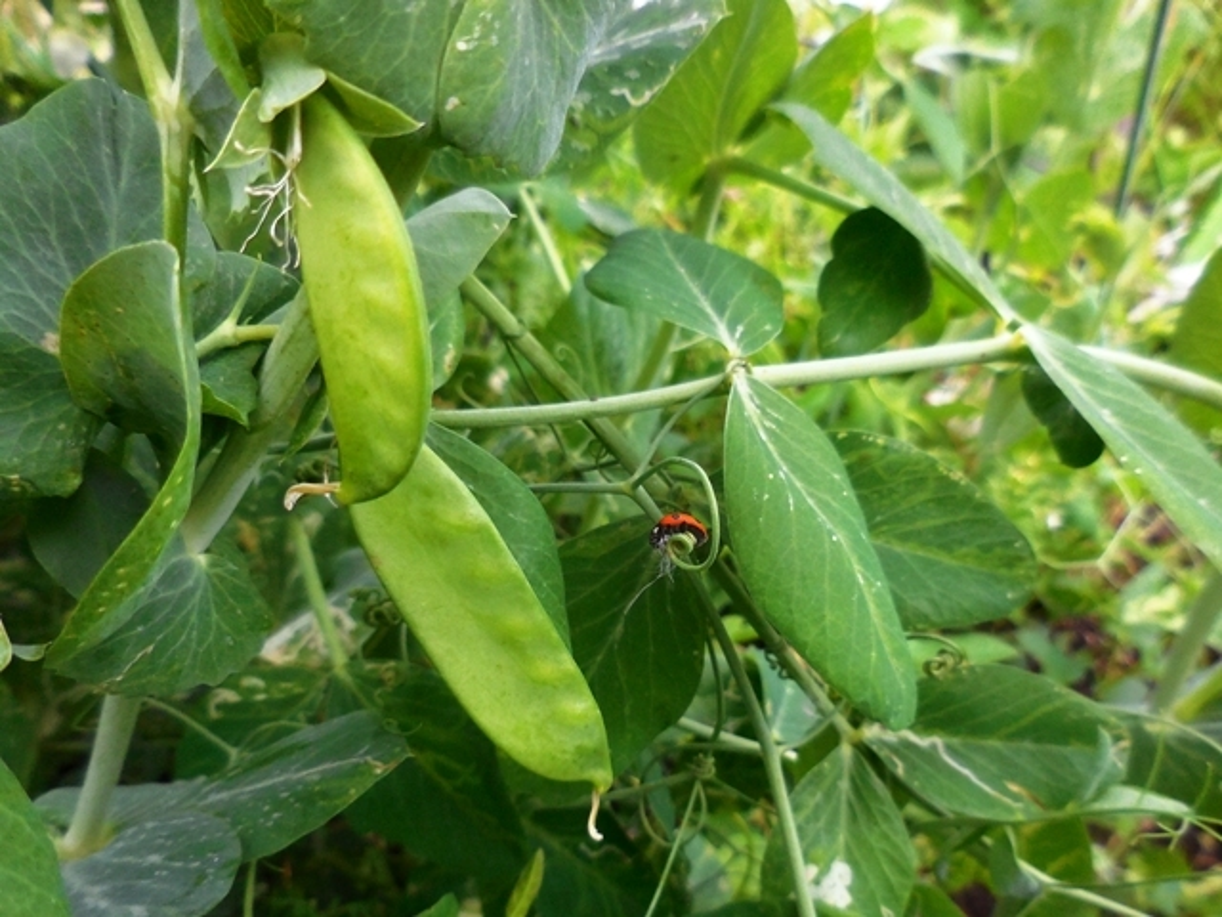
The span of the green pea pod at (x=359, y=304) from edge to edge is eighteen millimetres.
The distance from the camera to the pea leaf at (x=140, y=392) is two hundred forty-two millimetres.
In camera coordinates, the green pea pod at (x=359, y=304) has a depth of two hundred twelve millimetres.
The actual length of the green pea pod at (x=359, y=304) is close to sixty-three millimetres.
